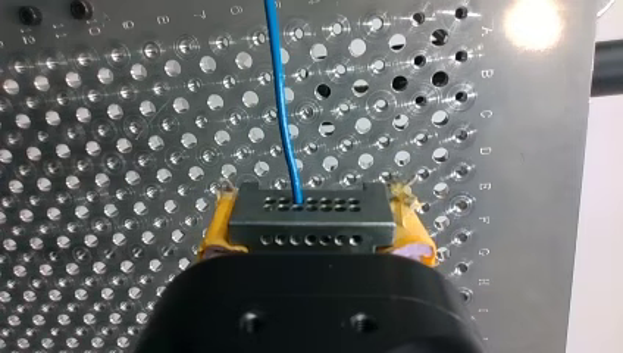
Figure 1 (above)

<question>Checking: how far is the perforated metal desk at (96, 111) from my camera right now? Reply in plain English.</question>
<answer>Seen from the camera, the perforated metal desk at (96, 111) lies at a depth of 0.257 m.</answer>
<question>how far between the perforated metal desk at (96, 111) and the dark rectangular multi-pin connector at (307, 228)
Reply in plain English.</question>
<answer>The distance of the perforated metal desk at (96, 111) from the dark rectangular multi-pin connector at (307, 228) is about 0.201 m.</answer>
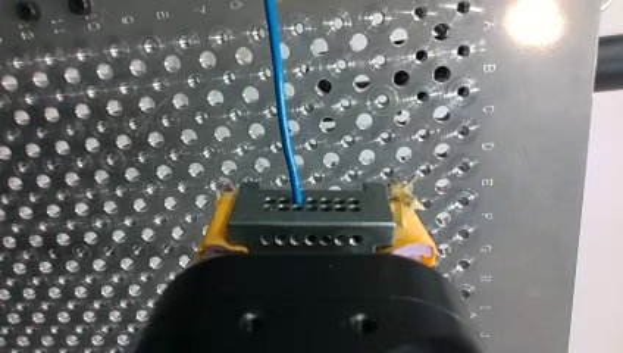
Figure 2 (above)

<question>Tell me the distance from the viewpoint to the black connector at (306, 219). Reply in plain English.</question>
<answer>The depth at the black connector at (306, 219) is 0.109 m.</answer>
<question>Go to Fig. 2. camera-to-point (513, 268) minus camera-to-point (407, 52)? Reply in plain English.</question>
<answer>The extra depth of point (513, 268) over point (407, 52) is 0.038 m.</answer>
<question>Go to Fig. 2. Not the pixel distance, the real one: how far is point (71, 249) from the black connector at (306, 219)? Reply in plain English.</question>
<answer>Measured in 3D, the distance from point (71, 249) to the black connector at (306, 219) is 0.241 m.</answer>
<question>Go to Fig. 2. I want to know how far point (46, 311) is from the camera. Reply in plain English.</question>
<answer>From where the picture was taken, point (46, 311) is about 0.310 m away.</answer>
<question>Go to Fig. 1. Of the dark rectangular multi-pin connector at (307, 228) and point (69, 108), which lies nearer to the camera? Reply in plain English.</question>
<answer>Checking the dark rectangular multi-pin connector at (307, 228) against point (69, 108), the one with less depth is the dark rectangular multi-pin connector at (307, 228).</answer>
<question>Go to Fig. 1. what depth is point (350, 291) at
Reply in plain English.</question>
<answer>The camera sees point (350, 291) at a depth of 0.079 m.</answer>
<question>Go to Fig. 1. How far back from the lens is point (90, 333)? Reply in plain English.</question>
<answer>From the lens, point (90, 333) is about 0.313 m away.</answer>
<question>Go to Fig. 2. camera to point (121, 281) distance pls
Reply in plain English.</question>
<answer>Point (121, 281) sits 0.294 m from the camera.</answer>
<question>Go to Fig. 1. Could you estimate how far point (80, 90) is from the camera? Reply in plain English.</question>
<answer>The camera sees point (80, 90) at a depth of 0.254 m.</answer>
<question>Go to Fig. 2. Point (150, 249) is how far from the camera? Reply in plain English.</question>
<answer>In camera coordinates, point (150, 249) has a depth of 0.283 m.</answer>
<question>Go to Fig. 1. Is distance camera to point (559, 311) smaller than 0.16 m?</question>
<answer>no</answer>
